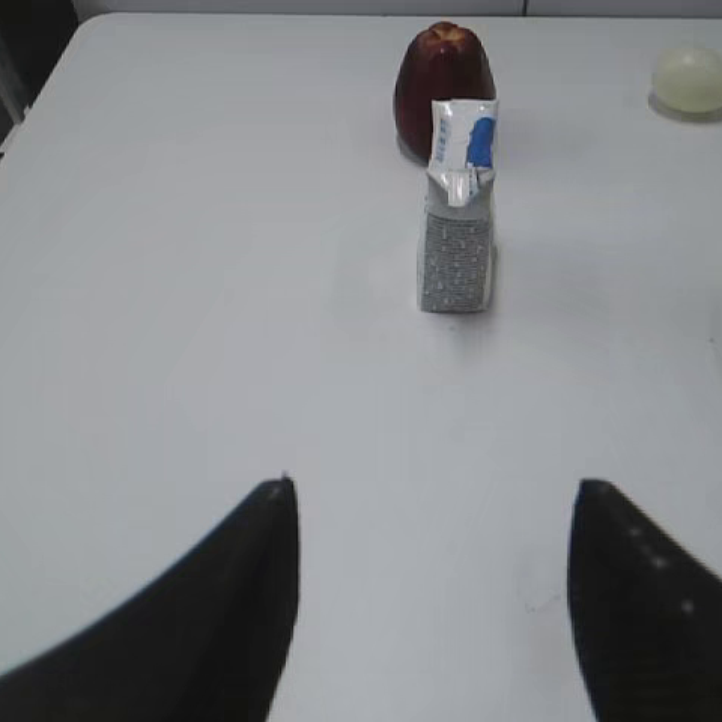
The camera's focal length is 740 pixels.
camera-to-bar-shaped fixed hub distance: not in frame
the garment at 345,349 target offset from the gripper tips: not in this picture
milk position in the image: 459,209
